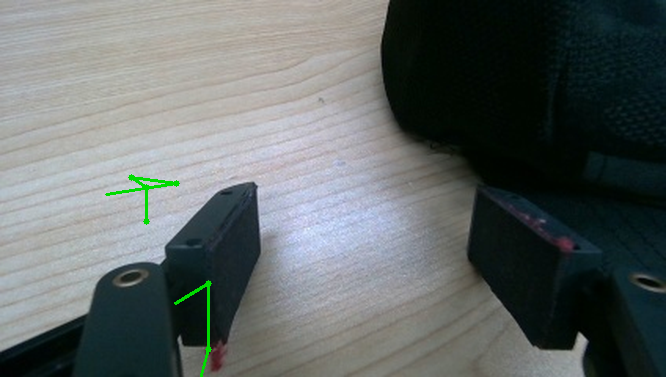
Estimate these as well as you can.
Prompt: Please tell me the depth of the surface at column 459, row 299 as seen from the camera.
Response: Approximately 10.4 cm.

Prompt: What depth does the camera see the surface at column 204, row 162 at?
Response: Approximately 12.4 cm.

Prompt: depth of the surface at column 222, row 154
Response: Approximately 12.6 cm.

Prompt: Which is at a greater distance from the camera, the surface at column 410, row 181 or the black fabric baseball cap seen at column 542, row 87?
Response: The surface at column 410, row 181.

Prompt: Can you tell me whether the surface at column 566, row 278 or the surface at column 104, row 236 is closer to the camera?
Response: The surface at column 566, row 278.

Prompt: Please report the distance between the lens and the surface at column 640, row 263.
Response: Approximately 9.1 cm.

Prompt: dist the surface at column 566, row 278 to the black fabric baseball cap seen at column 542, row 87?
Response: Approximately 5.7 cm.

